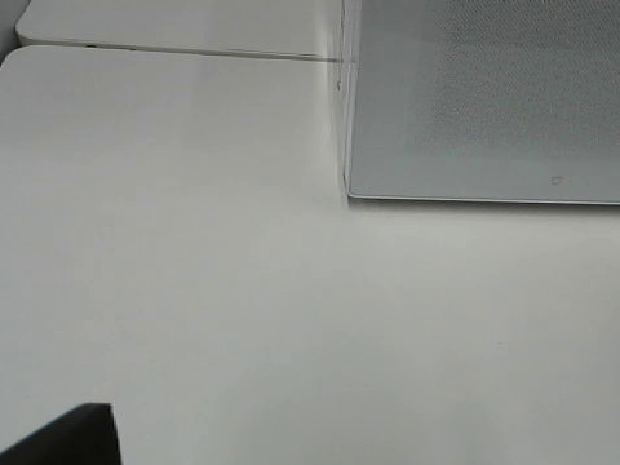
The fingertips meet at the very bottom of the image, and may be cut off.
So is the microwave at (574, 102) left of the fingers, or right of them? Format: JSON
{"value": "right"}
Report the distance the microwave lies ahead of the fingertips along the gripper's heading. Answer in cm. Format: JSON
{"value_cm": 37.0}
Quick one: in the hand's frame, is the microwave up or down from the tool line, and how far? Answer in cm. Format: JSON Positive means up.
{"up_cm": 3.0}
